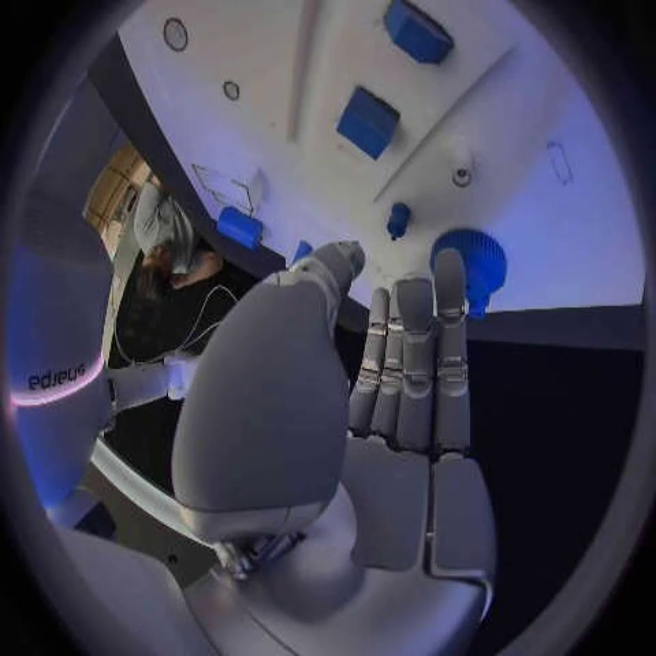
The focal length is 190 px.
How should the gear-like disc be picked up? Grip it gently by opposite sides of its rim, taking care not to damage the teeth.
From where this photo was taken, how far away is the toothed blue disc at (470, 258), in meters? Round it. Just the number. 0.10
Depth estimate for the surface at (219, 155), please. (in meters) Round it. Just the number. 0.12
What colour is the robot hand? Grey
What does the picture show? A grey robotic hand reaches toward a white surface holding several blue parts, with a person visible off to the left.
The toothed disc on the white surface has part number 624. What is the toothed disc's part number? 624
